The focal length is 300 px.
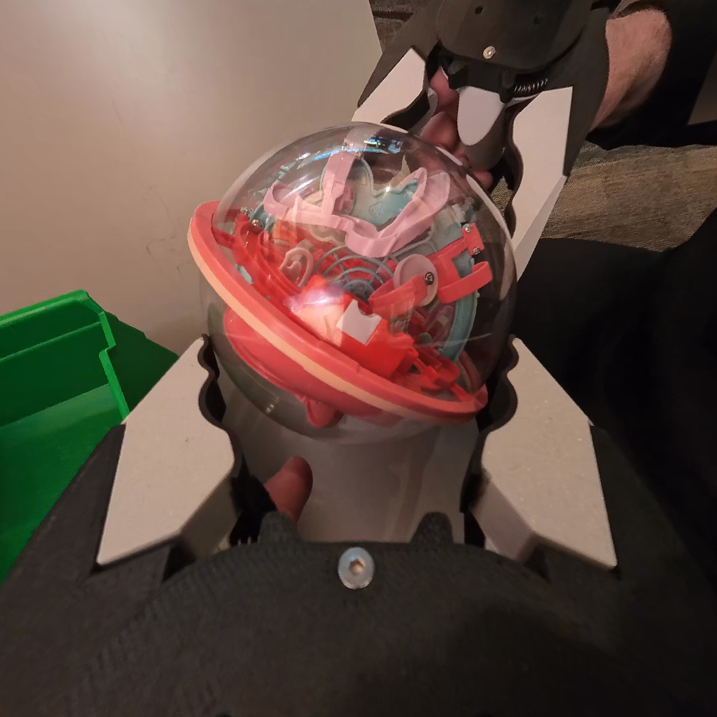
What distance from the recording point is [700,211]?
1112 mm

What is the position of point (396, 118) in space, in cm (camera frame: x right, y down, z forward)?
(2.3, -14.3, 17.9)

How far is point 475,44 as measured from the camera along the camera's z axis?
0.156m

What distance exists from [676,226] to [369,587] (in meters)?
1.647

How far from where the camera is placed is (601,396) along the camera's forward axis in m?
0.279

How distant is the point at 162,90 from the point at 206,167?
0.097 m

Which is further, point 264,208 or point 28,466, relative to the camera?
point 28,466

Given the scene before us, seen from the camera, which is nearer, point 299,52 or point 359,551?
point 359,551

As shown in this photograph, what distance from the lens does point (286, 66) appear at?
30.5 centimetres

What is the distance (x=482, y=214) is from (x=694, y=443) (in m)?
0.223

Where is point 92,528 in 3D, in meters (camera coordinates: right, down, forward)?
(-0.051, 0.033, 0.058)

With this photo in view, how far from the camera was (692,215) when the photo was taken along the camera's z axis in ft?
3.633

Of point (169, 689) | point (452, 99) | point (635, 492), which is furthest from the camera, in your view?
point (452, 99)

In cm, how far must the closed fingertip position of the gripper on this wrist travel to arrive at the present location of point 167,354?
16.4

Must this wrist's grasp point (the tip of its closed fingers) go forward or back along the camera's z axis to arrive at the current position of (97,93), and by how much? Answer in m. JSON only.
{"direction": "forward", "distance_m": 0.138}

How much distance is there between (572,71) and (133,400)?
271mm

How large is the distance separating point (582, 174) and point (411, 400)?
1.483 meters

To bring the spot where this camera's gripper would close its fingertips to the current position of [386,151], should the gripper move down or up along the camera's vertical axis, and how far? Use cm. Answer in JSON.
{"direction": "up", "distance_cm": 6.3}

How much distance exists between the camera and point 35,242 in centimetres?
26.3

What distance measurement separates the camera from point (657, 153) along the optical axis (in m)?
1.148

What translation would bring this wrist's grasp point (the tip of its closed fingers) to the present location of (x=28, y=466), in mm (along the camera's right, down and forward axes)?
(-252, 98, 78)

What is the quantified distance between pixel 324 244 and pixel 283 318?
32 millimetres

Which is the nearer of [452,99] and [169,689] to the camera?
[169,689]

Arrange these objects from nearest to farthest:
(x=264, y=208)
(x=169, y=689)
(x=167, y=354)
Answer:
(x=169, y=689), (x=264, y=208), (x=167, y=354)

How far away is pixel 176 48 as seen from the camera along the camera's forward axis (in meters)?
0.303

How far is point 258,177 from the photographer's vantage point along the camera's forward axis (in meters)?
0.116

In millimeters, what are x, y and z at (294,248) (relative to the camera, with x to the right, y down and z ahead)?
(-23, -39, 106)
